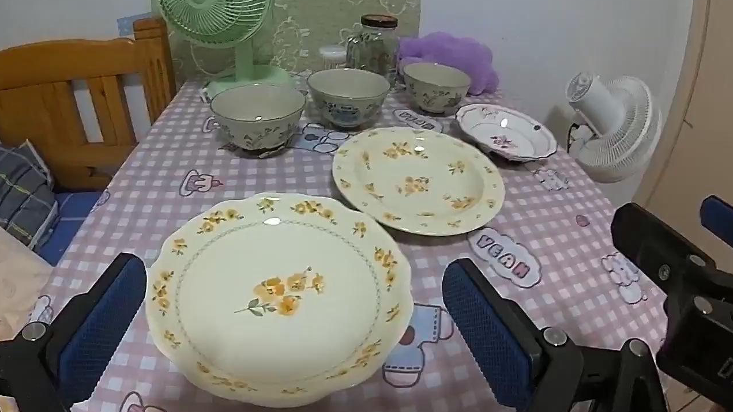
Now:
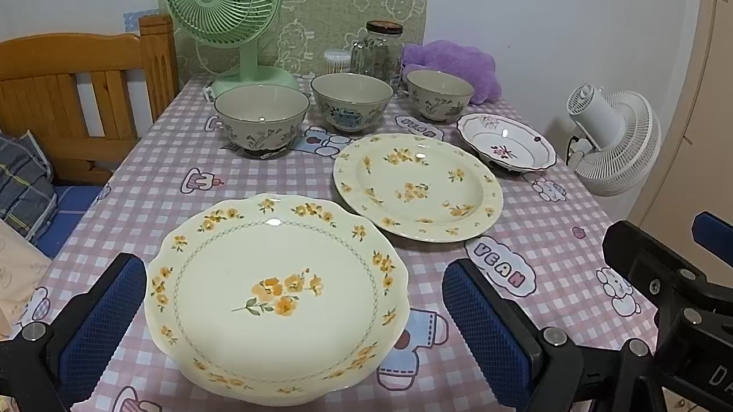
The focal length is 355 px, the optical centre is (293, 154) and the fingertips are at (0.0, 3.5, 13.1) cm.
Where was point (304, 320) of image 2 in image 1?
[307, 319]
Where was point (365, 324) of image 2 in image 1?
[368, 321]
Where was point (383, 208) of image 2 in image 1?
[384, 203]
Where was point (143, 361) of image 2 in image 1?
[147, 366]
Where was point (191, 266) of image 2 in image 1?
[192, 269]
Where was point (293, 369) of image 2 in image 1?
[297, 370]
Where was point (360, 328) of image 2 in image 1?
[364, 326]
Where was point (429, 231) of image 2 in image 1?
[431, 225]
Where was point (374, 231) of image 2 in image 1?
[375, 226]
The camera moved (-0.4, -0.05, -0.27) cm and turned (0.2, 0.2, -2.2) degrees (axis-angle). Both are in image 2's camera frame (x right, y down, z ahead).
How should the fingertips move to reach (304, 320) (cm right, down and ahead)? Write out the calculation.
Same point in image 1: (307, 319)
Lens distortion: small
Without the rotation = (307, 319) rotated by (-0.2, -0.2, 2.2) degrees = (299, 321)
Parallax in x = 299 - 304 = -5 px, too small to triangulate
Estimated depth ≈ 26.4 cm
Right of the camera ≈ 0.9 cm
Down from the camera ≈ 13.4 cm
Offset = (right, down, depth) - fingertips = (0.9, 13.4, 26.4) - (0.0, 3.5, 13.1) = (0.9, 9.9, 13.3) cm
Between the fingers? no
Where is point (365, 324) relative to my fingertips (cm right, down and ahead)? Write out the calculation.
Same point in image 1: (368, 321)
Lens distortion: too large to triangulate
Estimated depth ≈ 25.1 cm
Right of the camera ≈ 5.6 cm
Down from the camera ≈ 13.3 cm
Offset = (right, down, depth) - fingertips = (5.6, 13.3, 25.1) - (0.0, 3.5, 13.1) = (5.6, 9.8, 12.0) cm
Between the fingers? no
